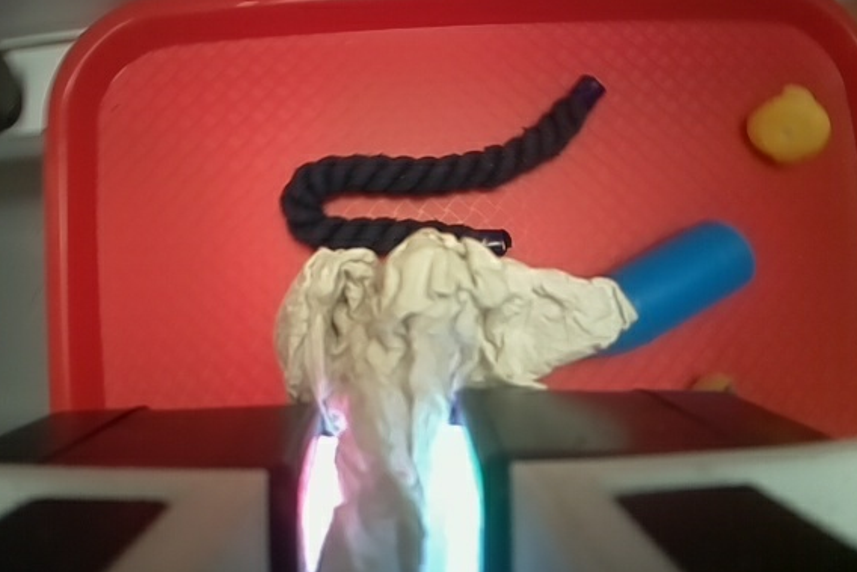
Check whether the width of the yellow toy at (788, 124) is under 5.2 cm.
Yes
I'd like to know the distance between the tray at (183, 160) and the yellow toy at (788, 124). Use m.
Just about 0.294 m.
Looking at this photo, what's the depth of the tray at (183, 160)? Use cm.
Approximately 24.3 cm.
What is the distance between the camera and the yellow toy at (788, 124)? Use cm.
The yellow toy at (788, 124) sits about 22.2 cm away.
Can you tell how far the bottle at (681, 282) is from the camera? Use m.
About 0.208 m from the camera.
